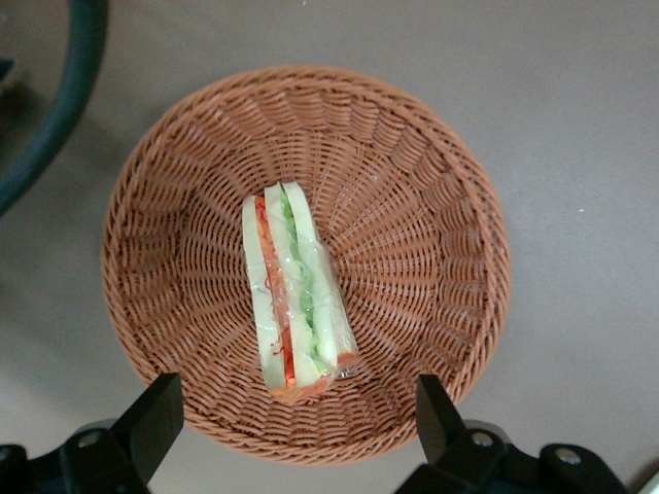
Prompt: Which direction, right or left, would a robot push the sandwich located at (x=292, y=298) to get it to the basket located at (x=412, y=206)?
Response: right

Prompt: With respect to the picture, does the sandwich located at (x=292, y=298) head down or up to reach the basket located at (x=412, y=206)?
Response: up

